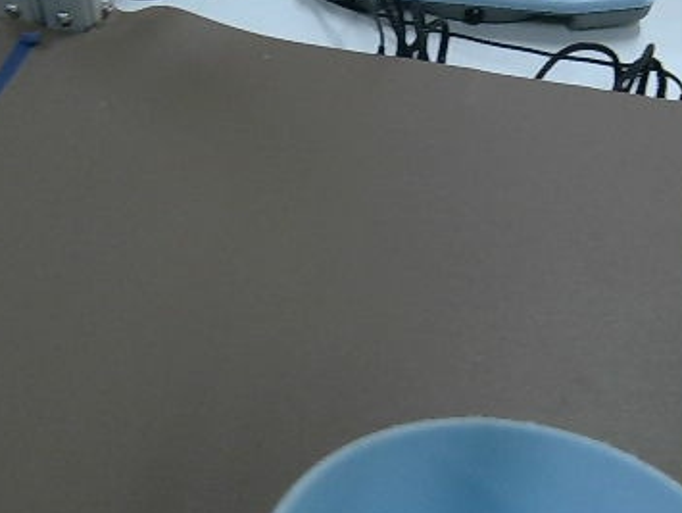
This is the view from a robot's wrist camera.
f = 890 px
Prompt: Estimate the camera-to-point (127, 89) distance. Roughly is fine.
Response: Approx. 505 mm.

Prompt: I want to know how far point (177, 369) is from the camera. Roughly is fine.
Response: Approx. 381 mm.

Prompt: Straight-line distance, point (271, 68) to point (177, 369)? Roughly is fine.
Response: Approx. 211 mm.

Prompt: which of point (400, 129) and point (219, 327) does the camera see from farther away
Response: Point (400, 129).

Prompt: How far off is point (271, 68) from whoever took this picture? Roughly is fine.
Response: Approx. 518 mm.

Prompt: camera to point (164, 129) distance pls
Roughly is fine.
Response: Approx. 482 mm.

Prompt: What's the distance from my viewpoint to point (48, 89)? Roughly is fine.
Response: Approx. 505 mm.

